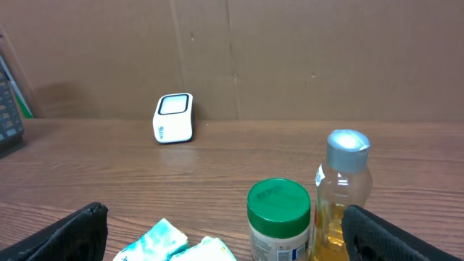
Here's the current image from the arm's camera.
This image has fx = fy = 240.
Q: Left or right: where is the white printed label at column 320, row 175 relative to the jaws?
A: Right.
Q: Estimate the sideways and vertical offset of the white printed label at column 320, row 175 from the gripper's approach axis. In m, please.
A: 0.079 meters right, 0.051 meters down.
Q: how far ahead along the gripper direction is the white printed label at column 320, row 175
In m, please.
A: About 0.100 meters.
